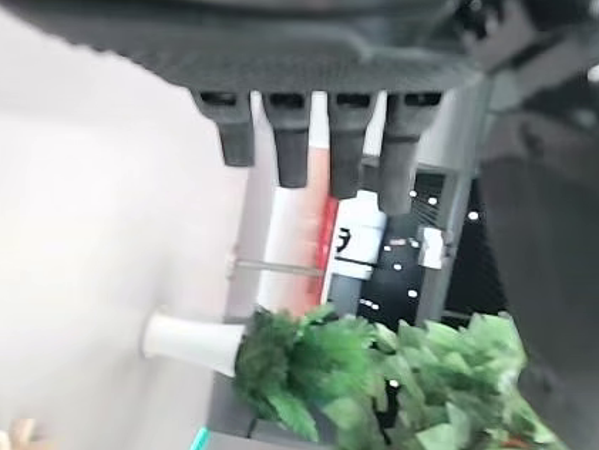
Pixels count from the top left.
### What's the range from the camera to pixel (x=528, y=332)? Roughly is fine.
9 centimeters

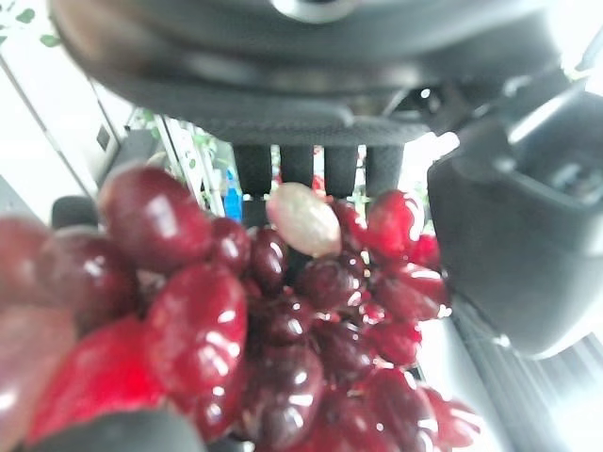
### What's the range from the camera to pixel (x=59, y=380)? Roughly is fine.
6 centimeters

